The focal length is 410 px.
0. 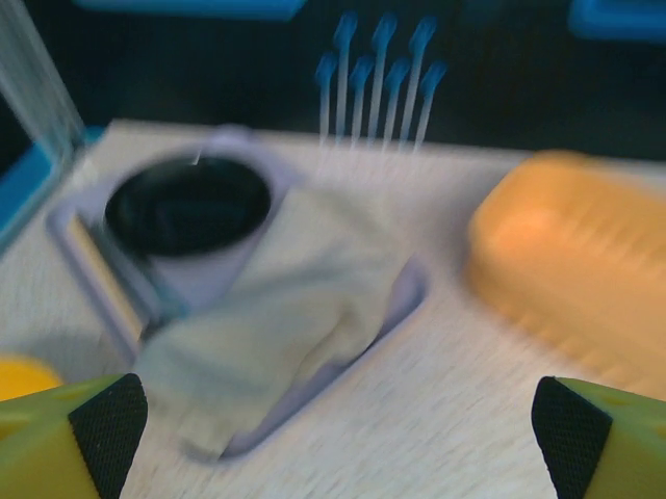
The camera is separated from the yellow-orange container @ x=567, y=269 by 348 millimetres.
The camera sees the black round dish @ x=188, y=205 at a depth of 375 millimetres.
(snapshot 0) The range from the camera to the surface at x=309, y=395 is 273 millimetres.
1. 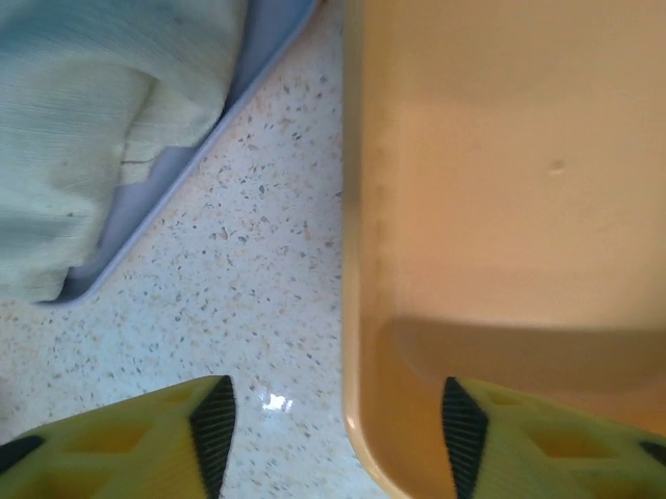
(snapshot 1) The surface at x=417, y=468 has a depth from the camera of 141 millimetres.
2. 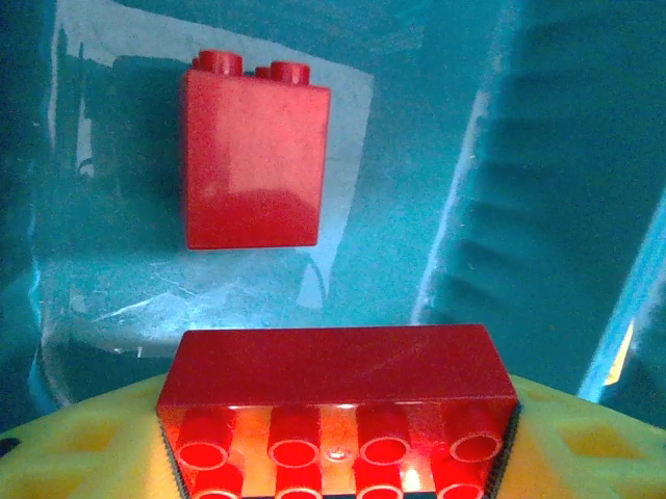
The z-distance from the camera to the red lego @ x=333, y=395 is 69 millimetres.
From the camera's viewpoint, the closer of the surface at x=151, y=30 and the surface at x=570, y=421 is the surface at x=570, y=421.
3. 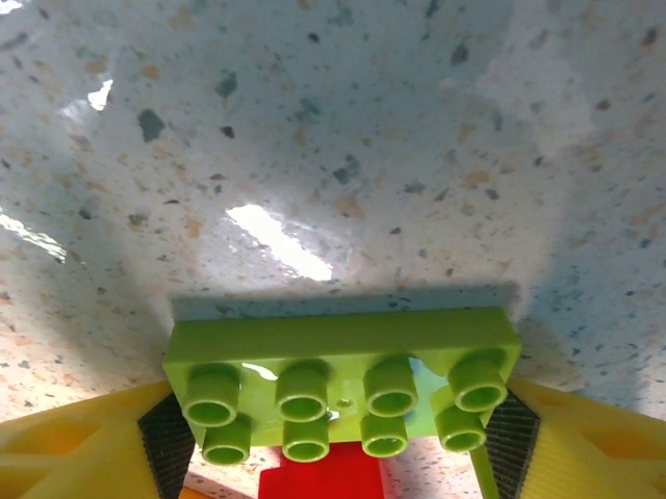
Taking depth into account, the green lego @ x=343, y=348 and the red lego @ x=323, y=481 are 49 millimetres apart.
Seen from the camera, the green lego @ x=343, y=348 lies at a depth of 70 millimetres.
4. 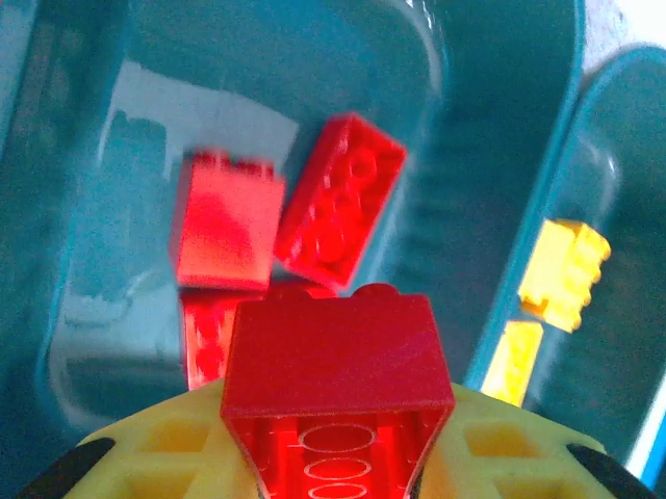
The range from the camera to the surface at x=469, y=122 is 180 millimetres.
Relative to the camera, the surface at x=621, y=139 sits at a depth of 250 millimetres.
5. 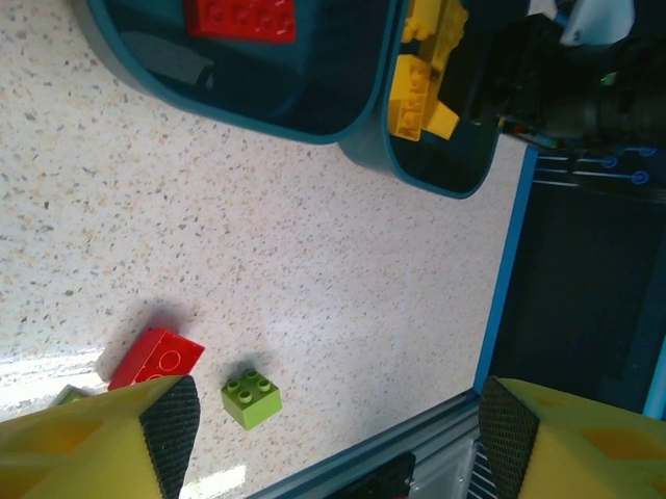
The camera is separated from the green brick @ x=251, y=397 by 284 millimetres.
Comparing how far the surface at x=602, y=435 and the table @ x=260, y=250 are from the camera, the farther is the table @ x=260, y=250.
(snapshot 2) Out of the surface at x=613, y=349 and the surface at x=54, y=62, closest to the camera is the surface at x=54, y=62.
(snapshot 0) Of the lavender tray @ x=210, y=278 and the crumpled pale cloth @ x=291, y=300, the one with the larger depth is the lavender tray.
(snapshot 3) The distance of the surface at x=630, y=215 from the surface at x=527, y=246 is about 17 millimetres.
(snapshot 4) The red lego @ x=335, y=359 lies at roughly 62 millimetres from the camera.
